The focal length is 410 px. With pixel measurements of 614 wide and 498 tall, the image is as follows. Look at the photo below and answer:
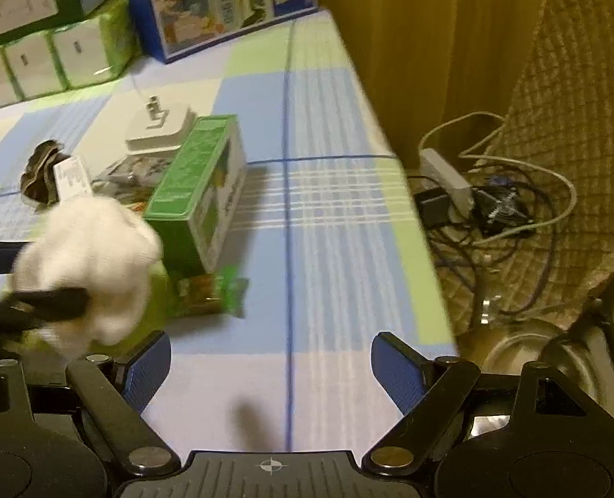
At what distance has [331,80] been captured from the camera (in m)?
0.43

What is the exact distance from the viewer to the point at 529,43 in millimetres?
717

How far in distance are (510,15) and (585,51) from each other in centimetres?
23.7

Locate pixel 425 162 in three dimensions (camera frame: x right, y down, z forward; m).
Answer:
(0.227, -0.163, 0.755)

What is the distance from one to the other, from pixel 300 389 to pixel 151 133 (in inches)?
9.88

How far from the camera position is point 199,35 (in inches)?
19.79

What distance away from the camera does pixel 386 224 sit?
0.29 meters

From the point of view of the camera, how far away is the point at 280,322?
0.24 meters

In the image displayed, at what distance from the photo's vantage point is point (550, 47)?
576 millimetres

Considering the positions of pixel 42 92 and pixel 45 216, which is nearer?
pixel 45 216

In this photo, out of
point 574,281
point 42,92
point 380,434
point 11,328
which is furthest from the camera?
point 574,281

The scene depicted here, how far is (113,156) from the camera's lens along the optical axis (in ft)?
1.19

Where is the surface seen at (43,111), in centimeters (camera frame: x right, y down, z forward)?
(-34.9, -18.6, 45.0)

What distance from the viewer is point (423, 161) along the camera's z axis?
2.499 ft

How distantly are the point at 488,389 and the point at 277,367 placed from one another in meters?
0.15

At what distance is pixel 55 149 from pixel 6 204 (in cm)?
8.9

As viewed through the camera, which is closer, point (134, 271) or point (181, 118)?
point (134, 271)

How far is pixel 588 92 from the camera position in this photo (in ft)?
1.68

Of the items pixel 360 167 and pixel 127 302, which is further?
pixel 360 167

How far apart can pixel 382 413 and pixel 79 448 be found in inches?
6.80

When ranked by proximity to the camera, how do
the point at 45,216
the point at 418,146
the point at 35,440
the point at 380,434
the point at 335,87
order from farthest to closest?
the point at 418,146
the point at 335,87
the point at 45,216
the point at 380,434
the point at 35,440

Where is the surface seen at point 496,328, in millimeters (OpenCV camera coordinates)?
(208, 87, 413)

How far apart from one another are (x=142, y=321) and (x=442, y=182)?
0.61 meters
